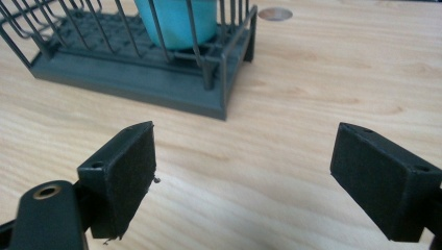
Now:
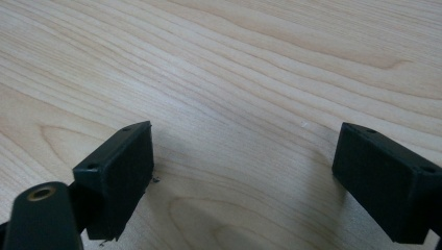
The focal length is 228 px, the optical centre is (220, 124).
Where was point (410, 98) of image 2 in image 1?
out of view
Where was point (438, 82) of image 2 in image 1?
out of view
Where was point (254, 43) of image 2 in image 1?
[293, 220]
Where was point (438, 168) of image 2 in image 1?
on the gripper
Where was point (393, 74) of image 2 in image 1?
out of view
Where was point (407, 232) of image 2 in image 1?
on the gripper
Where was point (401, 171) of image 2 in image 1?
on the gripper
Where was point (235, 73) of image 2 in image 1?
out of view
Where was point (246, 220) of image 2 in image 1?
out of view
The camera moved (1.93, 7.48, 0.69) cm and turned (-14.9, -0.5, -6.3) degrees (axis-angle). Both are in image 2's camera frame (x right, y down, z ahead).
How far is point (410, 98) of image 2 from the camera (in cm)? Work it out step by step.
Same point in image 1: out of view, so can't triangulate
Estimated depth: about 11.9 cm
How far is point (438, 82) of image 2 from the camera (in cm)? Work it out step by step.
Same point in image 1: out of view, so can't triangulate
Estimated depth: about 12.3 cm
